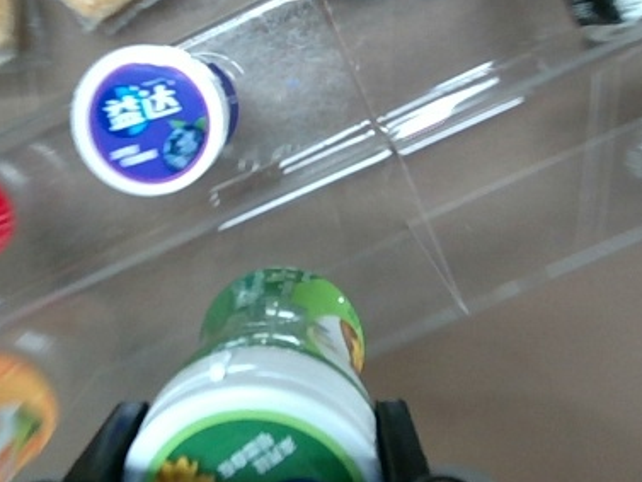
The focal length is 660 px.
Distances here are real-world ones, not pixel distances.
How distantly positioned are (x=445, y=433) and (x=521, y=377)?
6.4 cm

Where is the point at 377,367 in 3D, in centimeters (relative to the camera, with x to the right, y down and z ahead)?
(3.7, 8.3, 44.4)

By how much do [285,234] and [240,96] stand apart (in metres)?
0.09

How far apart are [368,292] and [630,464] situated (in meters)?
0.22

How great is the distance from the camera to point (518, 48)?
1.292 feet

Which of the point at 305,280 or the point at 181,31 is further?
the point at 181,31

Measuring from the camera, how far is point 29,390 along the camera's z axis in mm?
269

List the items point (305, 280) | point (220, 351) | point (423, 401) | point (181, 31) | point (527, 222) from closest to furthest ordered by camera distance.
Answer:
point (220, 351) < point (305, 280) < point (181, 31) < point (527, 222) < point (423, 401)

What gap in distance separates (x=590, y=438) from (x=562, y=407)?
0.03 meters

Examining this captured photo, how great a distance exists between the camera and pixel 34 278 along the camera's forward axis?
42.6 centimetres

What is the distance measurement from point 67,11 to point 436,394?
34.1cm

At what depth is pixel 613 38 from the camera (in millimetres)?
268

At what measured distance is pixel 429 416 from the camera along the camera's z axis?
17.83 inches

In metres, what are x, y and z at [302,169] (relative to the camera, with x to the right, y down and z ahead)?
(-0.012, -0.045, 0.407)

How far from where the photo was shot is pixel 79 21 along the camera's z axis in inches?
13.75

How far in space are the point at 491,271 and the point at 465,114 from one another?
0.10 meters

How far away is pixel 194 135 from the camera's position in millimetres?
238

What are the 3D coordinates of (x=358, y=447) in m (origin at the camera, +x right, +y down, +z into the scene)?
(0.007, 0.040, 0.130)

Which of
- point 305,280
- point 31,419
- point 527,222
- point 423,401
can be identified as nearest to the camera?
point 305,280

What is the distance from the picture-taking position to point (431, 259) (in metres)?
0.42

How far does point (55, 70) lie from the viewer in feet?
1.29

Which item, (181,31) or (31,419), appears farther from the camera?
(181,31)

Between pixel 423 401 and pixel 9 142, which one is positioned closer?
pixel 9 142
